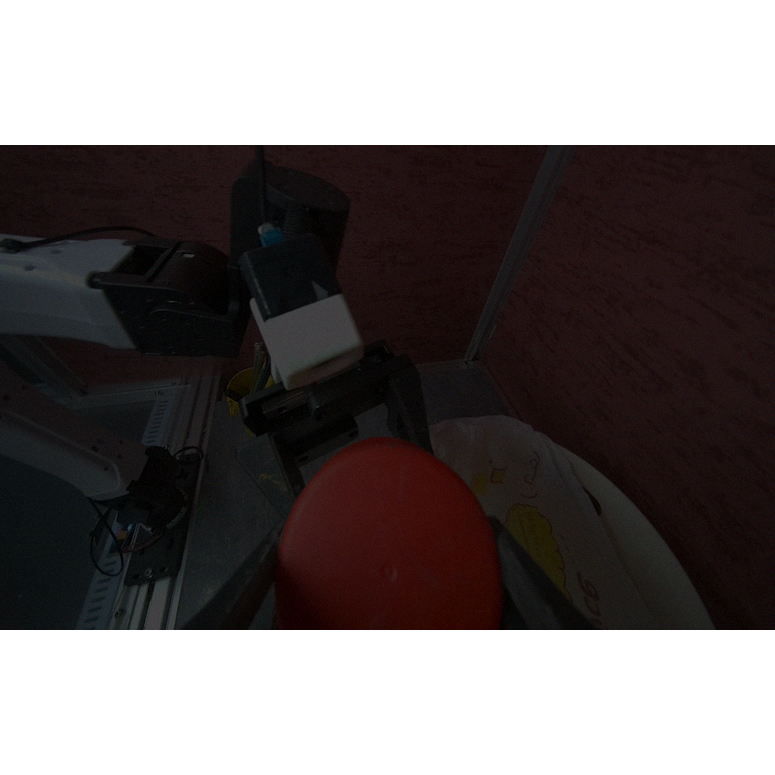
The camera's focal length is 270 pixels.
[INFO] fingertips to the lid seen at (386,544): 2.5 centimetres.
